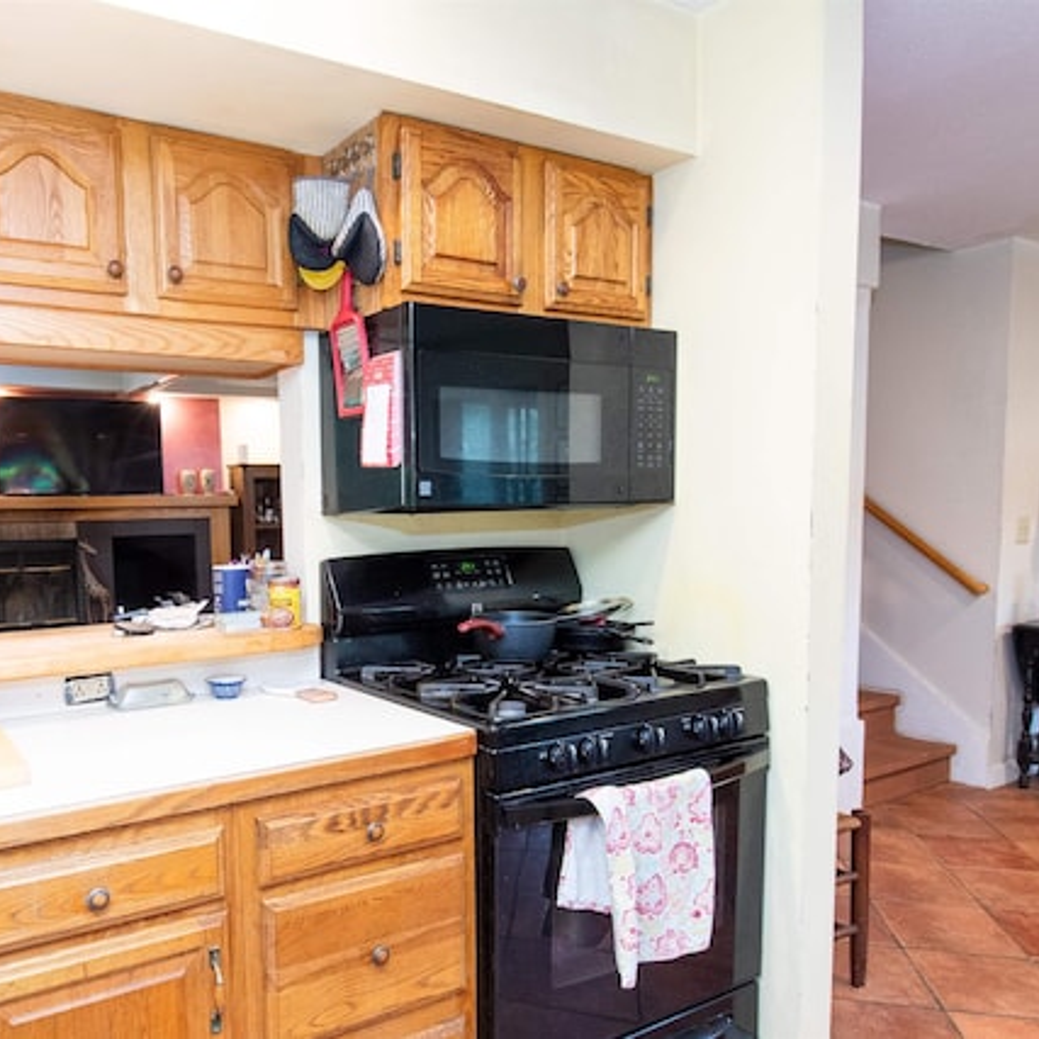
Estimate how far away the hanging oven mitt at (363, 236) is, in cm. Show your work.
Opposite edges: (355, 191), (375, 284)
True size ≈ 19.8 cm
Size in the image = sqrt((375 - 355)^2 + (284 - 191)^2) = 95 px
Focal length ≈ 830 px
Distance from the camera = focal length * true size / size in the image = 830 * 19.8 / 95 = 173.0 cm
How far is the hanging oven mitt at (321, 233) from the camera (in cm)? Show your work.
Opposite edges: (323, 176), (313, 290)
True size ≈ 24.5 cm
Size in the image = sqrt((323 - 313)^2 + (290 - 176)^2) = 114 px
Distance from the camera = focal length * true size / size in the image = 830 * 24.5 / 114 = 178.4 cm
